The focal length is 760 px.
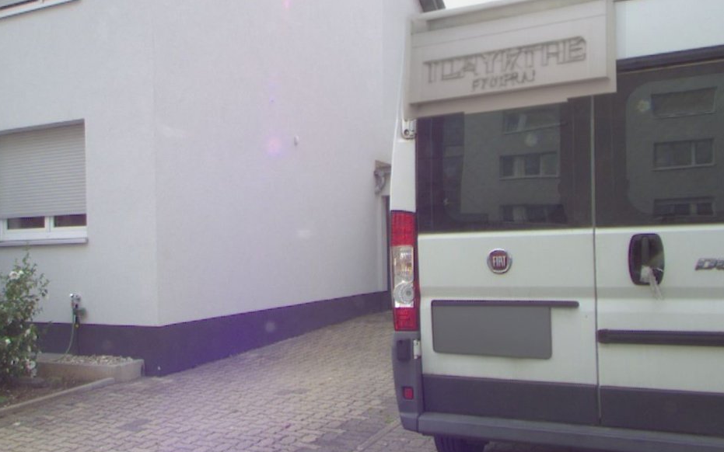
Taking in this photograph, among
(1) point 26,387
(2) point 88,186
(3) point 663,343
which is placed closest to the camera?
(3) point 663,343

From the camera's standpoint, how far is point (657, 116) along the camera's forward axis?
3.59 meters

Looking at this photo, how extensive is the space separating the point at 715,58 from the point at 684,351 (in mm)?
1212

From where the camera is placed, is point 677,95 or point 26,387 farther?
point 26,387

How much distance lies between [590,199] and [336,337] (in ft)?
24.2

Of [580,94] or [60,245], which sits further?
[60,245]

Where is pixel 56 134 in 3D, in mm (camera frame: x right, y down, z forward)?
(-3605, -1039, 8608)

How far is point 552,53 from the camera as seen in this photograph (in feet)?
12.6

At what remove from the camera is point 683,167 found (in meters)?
3.58

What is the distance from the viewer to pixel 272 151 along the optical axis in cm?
1016

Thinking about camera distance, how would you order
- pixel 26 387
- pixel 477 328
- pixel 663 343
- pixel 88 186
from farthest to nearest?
1. pixel 88 186
2. pixel 26 387
3. pixel 477 328
4. pixel 663 343

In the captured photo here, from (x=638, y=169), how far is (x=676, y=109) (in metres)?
0.28

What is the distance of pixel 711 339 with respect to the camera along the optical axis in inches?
139

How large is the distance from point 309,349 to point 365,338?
127 centimetres

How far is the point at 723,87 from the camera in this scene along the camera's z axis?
3.51m

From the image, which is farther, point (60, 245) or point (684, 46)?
point (60, 245)

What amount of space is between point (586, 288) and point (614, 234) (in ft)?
0.88

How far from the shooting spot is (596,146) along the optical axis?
3655 mm

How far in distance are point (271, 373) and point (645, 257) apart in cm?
512

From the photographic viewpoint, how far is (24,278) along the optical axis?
6.89m

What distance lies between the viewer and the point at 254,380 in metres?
7.65

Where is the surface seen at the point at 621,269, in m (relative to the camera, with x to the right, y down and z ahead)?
(1.14, 0.19, 3.65)

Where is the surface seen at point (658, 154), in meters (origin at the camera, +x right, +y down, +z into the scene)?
(1.27, -0.30, 3.60)
